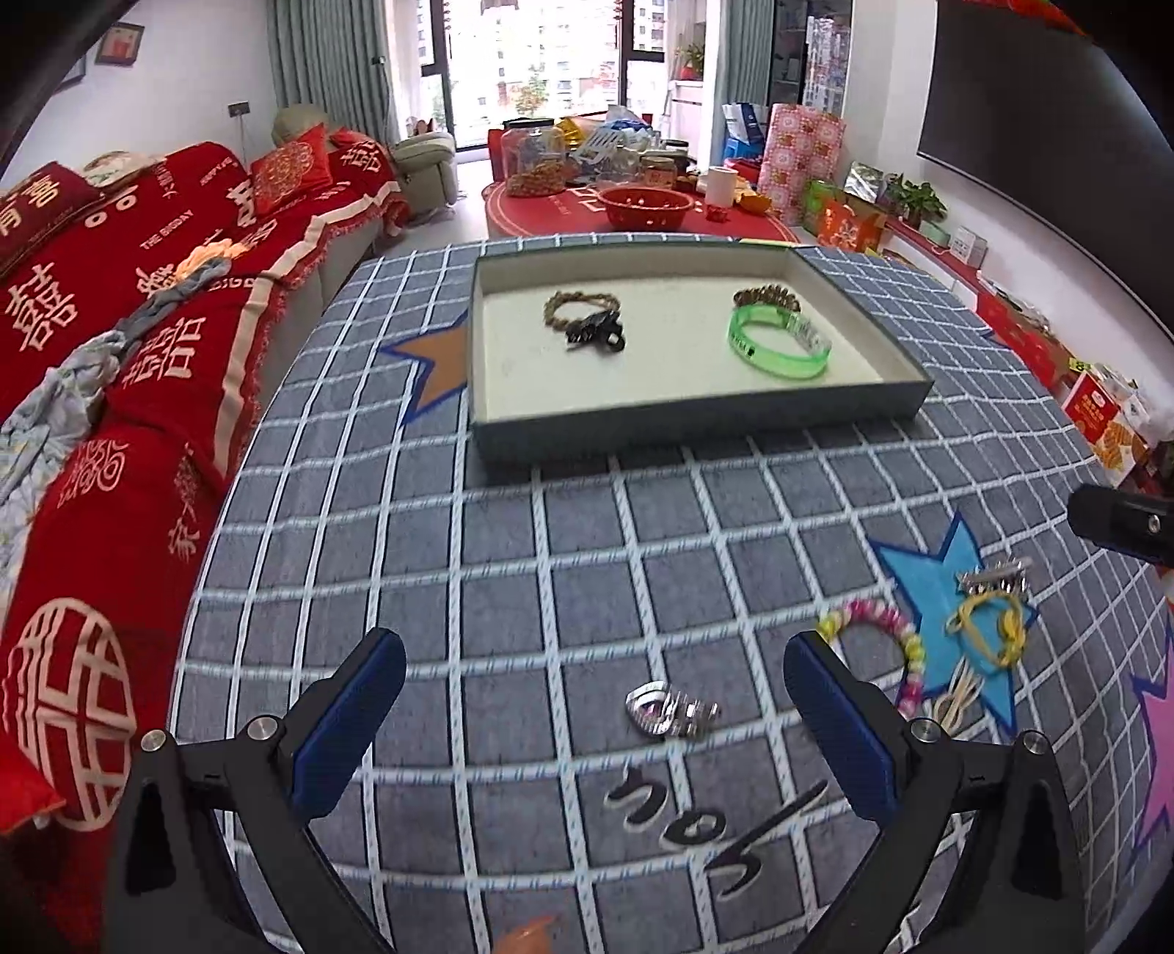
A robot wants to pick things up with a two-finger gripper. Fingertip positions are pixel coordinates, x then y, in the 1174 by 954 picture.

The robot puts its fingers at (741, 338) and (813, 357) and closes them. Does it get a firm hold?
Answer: No

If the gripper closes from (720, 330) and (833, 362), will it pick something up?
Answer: Yes

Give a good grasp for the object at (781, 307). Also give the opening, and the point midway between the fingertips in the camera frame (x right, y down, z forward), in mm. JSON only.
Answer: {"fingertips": [[721, 322], [836, 362]], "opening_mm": 90, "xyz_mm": [136, -117, 295]}

